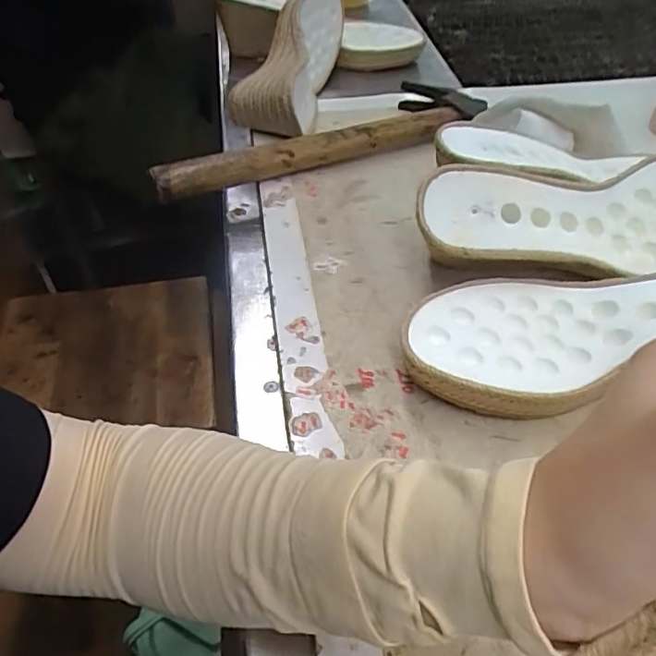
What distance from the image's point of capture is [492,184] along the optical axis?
0.33 m

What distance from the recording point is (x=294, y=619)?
0.20m

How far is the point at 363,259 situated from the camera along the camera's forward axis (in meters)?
0.40

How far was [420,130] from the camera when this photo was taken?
0.49 meters

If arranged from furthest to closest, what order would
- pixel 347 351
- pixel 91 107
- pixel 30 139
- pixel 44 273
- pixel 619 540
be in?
pixel 44 273 > pixel 30 139 > pixel 91 107 > pixel 347 351 > pixel 619 540

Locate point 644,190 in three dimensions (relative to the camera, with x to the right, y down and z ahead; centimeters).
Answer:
(20.6, -8.9, 37.1)

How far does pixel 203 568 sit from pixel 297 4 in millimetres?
520

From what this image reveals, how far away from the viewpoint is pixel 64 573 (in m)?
0.25

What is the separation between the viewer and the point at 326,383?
321mm

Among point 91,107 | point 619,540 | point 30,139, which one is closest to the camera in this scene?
point 619,540

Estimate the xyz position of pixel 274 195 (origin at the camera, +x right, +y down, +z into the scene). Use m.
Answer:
(-0.042, -0.104, 0.449)

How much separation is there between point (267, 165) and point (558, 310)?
24.6cm

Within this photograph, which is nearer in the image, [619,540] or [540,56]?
[619,540]

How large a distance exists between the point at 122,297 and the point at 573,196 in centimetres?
62.1

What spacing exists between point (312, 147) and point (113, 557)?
1.102ft

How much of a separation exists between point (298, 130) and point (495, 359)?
0.918 feet

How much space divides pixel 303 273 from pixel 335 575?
233mm

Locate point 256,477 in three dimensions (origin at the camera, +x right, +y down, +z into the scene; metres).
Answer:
(-0.027, 0.057, 0.218)

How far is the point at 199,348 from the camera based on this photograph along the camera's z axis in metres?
0.73

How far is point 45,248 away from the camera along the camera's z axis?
1.29m

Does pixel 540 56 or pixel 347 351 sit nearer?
pixel 347 351

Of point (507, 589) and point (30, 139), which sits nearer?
point (507, 589)

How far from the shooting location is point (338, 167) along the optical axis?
47.2 cm
